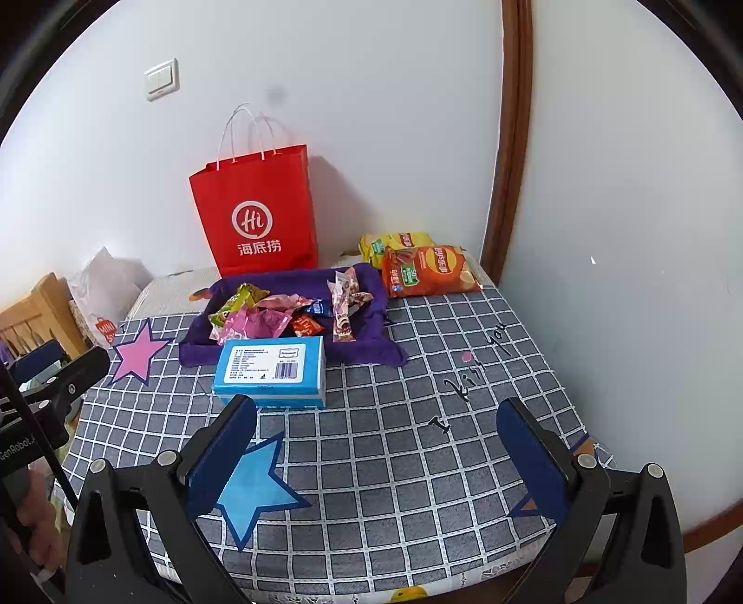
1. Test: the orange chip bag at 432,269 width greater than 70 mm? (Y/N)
Y
